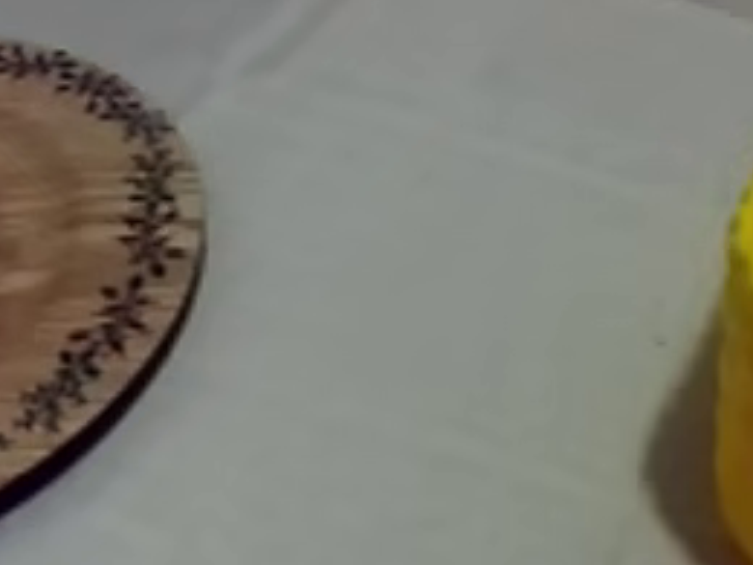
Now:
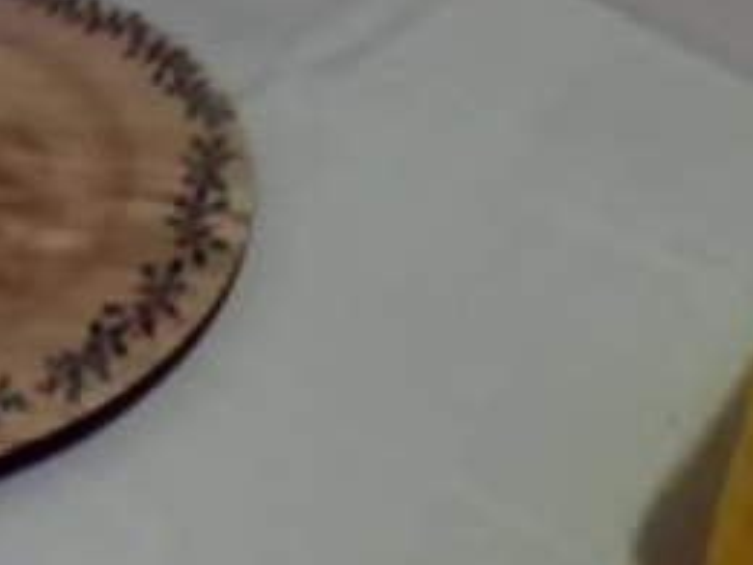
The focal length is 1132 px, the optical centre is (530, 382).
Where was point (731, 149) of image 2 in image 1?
[679, 70]
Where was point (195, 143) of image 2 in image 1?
[138, 161]
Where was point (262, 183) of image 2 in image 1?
[210, 187]
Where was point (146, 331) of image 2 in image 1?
[115, 350]
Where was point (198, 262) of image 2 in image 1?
[157, 274]
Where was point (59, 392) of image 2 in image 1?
[38, 425]
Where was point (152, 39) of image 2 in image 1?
[80, 71]
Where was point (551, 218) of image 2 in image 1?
[507, 168]
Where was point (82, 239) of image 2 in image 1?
[41, 274]
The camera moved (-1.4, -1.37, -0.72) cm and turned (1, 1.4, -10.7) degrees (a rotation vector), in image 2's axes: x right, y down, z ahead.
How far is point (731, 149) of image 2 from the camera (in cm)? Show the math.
Match in image 1: (679, 70)
Lens distortion: too large to triangulate
Estimated depth ~ 57.2 cm
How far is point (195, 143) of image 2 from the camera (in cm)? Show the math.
Match in image 1: (138, 161)
Lens distortion: too large to triangulate
Estimated depth ~ 42.7 cm
